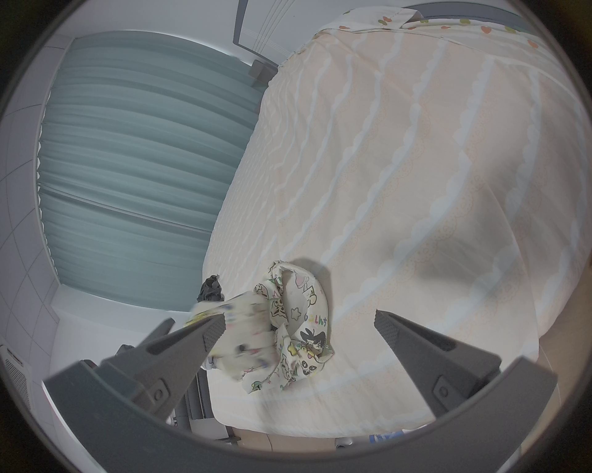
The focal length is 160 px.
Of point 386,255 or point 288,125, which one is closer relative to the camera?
point 386,255

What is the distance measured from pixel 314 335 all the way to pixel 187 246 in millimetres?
1955

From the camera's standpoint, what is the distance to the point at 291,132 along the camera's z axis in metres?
0.397

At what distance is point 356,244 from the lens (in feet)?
0.650

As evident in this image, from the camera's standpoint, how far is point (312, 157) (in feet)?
1.008

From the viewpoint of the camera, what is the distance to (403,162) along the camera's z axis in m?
0.155

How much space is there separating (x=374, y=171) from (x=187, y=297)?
8.920ft

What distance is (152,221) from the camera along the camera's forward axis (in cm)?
131.8

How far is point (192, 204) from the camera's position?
1449 mm

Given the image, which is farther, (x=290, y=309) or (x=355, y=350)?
(x=290, y=309)

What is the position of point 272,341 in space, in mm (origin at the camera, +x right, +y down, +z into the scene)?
(-38, 170, 232)

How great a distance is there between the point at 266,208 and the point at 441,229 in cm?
41.5

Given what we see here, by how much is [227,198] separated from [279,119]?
33.31 inches

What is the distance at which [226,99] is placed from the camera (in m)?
1.063

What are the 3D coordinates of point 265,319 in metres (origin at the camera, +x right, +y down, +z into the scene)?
(-0.049, 0.136, 0.244)

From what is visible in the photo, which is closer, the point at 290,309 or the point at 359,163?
the point at 359,163

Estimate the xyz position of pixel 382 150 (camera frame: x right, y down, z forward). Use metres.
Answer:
(0.115, -0.113, 0.178)

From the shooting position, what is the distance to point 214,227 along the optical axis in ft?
4.427

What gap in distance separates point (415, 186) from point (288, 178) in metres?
0.292

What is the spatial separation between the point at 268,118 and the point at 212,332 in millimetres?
773

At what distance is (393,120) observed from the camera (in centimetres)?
16.0

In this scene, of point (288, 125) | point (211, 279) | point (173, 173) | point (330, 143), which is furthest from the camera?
point (173, 173)

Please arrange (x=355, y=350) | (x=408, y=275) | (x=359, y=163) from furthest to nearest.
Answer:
(x=359, y=163), (x=355, y=350), (x=408, y=275)
